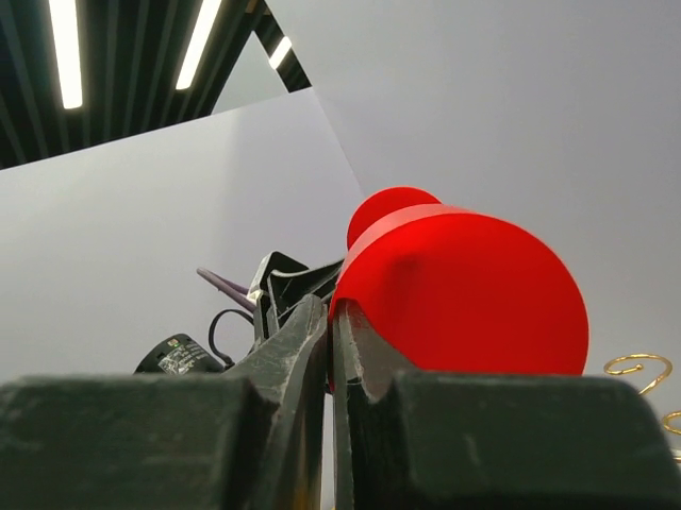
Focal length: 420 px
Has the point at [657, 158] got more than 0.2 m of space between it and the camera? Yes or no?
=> Yes.
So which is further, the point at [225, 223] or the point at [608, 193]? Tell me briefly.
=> The point at [225, 223] sits farther back.
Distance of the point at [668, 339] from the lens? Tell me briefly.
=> That's 0.664 m.
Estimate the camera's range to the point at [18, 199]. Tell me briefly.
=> Roughly 0.757 m from the viewpoint.
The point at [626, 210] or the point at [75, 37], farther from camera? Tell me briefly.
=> The point at [75, 37], I'd say.
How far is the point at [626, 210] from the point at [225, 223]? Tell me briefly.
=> Approximately 0.749 m.
